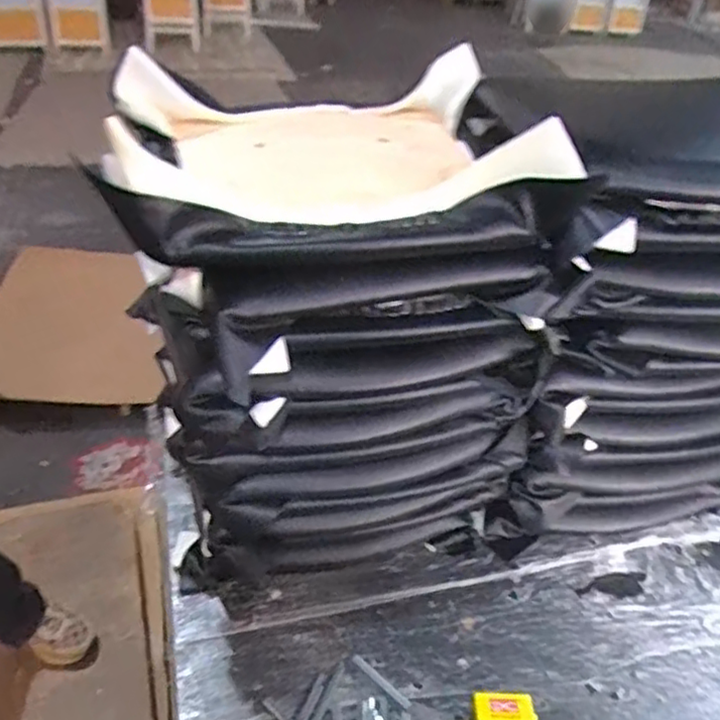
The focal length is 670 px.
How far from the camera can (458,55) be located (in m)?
1.006

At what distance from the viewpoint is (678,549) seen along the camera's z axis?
1173mm

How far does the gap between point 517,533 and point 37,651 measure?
108.4 centimetres

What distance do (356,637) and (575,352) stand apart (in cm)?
53.6

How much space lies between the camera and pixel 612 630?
41.14 inches

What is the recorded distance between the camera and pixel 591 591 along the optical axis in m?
1.094

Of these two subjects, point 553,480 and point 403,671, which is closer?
point 403,671

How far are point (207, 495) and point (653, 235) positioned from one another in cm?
67.6

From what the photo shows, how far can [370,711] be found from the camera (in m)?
0.914

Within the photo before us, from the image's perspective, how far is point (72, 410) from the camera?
7.860 feet

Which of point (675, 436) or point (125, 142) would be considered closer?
point (125, 142)

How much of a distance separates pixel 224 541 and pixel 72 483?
4.617 ft

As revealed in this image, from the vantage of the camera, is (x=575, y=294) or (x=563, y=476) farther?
(x=563, y=476)

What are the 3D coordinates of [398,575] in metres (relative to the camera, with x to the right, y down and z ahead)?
(0.063, 0.352, 1.097)

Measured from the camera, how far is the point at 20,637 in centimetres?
149.3

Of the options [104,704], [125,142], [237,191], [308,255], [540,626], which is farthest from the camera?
[104,704]

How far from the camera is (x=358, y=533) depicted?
1076 mm

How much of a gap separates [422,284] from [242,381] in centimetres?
23.4

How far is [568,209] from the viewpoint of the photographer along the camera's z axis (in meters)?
0.736

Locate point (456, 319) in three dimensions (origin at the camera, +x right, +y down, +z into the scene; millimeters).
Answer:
(117, -50, 815)

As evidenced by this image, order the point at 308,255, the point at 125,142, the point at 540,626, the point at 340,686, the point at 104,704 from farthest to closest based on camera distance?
the point at 104,704
the point at 540,626
the point at 340,686
the point at 308,255
the point at 125,142

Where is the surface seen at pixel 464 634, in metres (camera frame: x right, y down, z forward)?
(0.160, 0.421, 1.028)

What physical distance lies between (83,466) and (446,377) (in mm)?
1779
